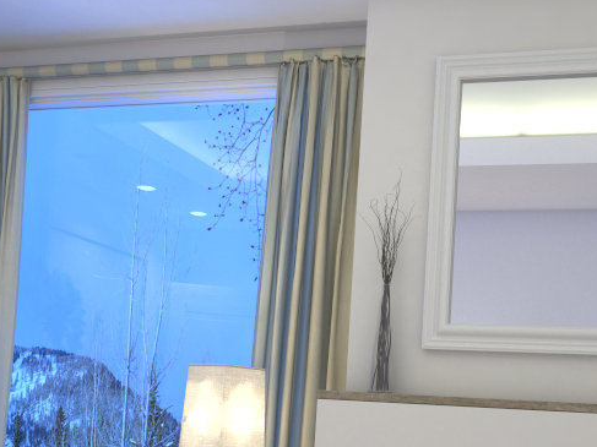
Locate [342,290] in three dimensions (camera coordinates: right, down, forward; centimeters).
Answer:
(16, 24, 387)

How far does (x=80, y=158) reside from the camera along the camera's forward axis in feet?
14.8

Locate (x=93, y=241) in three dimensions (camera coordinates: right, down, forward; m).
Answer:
(-0.83, 0.08, 4.42)

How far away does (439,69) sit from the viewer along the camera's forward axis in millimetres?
3542

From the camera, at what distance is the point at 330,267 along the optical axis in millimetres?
3911

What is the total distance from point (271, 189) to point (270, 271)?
1.00ft

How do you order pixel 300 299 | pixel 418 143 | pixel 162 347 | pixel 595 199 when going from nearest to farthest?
1. pixel 595 199
2. pixel 418 143
3. pixel 300 299
4. pixel 162 347

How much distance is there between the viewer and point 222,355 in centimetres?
413

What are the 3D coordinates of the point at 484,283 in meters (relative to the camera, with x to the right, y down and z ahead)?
(0.58, 0.19, 3.38)

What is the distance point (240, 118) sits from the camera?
4303 mm

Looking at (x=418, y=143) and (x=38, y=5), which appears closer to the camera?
(x=418, y=143)

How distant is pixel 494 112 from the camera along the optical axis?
3.48 meters

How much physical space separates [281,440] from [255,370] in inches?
12.6

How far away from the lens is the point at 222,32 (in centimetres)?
427

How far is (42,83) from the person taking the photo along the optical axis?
4.53 m

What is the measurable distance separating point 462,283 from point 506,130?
0.50 metres

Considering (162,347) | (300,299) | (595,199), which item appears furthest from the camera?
(162,347)

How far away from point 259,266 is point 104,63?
1022mm

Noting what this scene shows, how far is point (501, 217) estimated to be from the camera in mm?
3401

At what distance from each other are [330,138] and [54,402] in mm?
1547

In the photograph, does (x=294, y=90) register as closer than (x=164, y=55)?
Yes

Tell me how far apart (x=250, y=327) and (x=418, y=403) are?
39.8 inches

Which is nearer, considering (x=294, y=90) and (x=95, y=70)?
(x=294, y=90)
